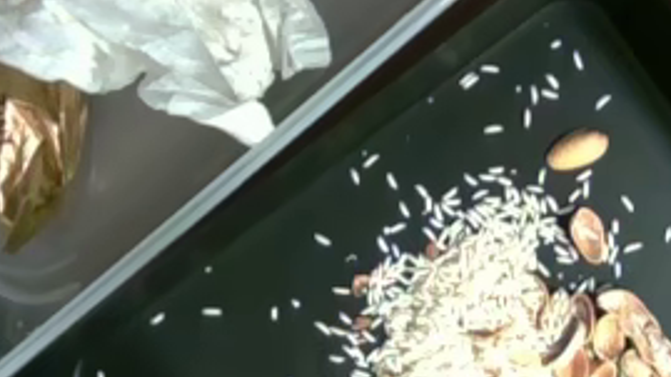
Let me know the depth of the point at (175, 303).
31.9 centimetres
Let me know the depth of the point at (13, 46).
25.6 centimetres
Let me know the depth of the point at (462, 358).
30.3 centimetres
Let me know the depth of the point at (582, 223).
29.9 centimetres
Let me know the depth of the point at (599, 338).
29.8 centimetres
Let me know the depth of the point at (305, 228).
31.1 centimetres
